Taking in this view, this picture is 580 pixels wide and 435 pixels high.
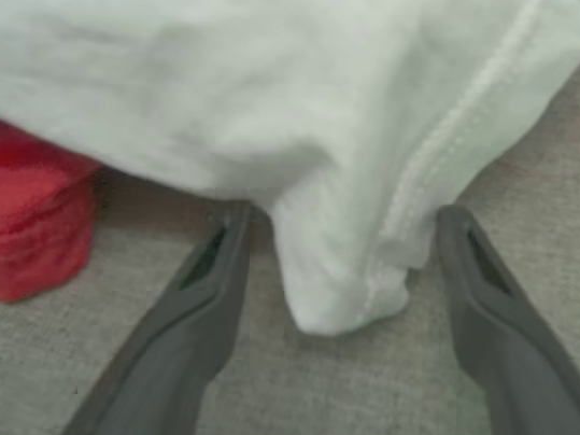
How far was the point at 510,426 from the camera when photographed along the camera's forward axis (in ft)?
0.229

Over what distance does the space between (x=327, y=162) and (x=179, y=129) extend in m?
0.028

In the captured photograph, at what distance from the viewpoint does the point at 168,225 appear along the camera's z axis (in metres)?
0.125

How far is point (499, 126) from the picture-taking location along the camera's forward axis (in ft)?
0.317

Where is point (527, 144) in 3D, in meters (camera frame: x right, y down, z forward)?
(0.058, -0.018, 0.124)

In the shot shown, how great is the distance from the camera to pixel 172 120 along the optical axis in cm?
9.3

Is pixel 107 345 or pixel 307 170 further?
pixel 107 345

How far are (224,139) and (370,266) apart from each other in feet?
0.110

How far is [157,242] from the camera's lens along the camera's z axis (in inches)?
4.86

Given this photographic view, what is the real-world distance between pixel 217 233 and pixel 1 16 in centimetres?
5.2

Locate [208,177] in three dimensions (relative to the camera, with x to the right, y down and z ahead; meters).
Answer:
(-0.015, -0.007, 0.096)

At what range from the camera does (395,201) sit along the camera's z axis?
0.093 metres

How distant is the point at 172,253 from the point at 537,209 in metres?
0.082

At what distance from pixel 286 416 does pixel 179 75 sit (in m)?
0.062

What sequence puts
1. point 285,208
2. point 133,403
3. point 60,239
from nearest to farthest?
point 133,403, point 285,208, point 60,239

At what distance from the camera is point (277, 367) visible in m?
0.102

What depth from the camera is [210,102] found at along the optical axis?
0.294 feet

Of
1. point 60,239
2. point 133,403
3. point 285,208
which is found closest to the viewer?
point 133,403

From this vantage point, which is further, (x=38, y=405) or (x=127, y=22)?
(x=38, y=405)

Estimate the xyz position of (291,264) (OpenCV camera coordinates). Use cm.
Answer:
(0.0, 0.8, 9.3)

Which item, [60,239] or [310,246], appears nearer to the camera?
[310,246]

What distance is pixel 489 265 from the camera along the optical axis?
0.295ft

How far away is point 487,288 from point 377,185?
2.5cm
